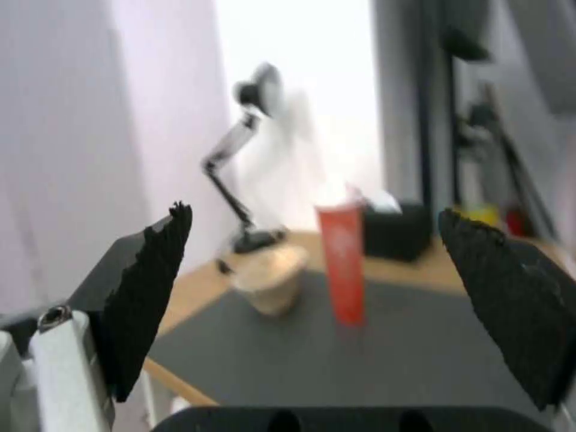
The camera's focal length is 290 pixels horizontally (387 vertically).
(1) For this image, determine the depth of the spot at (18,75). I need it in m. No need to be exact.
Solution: 0.9
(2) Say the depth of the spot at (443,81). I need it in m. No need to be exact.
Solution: 1.3
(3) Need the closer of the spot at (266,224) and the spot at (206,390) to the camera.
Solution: spot at (206,390)
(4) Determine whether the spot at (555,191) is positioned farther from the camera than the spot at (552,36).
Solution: Yes.
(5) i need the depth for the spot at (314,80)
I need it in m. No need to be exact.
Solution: 1.0
